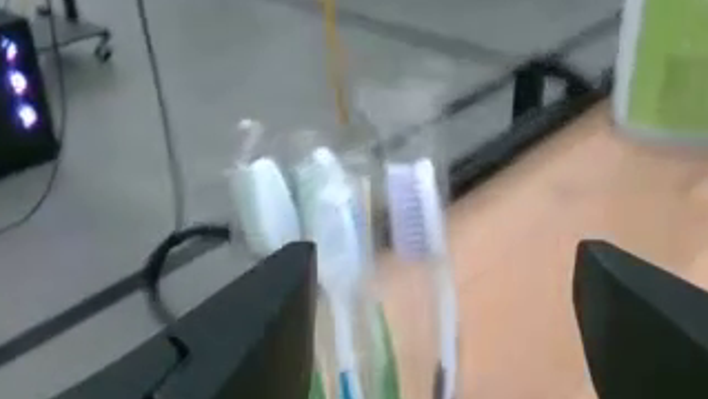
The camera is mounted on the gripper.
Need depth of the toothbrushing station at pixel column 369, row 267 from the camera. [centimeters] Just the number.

21.6

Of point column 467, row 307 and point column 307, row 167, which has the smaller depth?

point column 307, row 167

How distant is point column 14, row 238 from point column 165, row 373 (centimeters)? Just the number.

217.8

